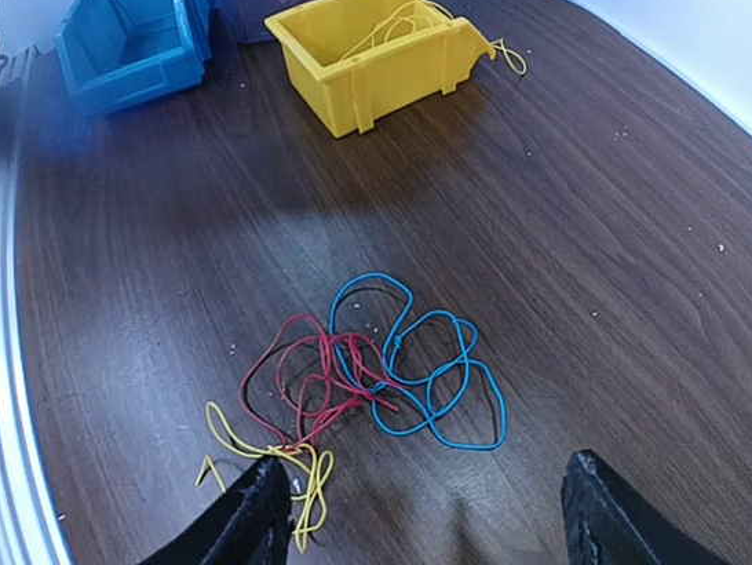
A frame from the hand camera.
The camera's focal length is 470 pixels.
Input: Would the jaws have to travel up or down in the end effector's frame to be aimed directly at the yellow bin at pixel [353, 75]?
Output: up
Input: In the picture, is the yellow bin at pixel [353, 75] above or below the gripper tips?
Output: above
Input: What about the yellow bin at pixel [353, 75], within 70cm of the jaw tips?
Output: yes
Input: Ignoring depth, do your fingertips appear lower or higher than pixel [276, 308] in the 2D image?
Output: lower
